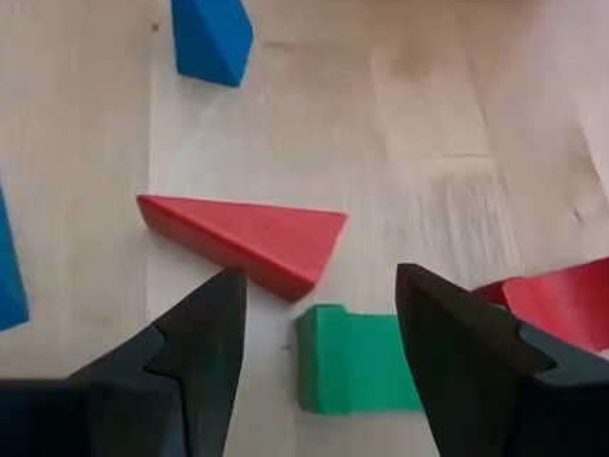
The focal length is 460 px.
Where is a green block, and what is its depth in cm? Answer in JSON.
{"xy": [351, 361], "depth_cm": 13.8}
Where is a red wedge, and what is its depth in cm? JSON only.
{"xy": [244, 239], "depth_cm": 13.5}
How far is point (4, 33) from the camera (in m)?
0.182
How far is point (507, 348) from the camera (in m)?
0.065
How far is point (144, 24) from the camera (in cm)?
19.2
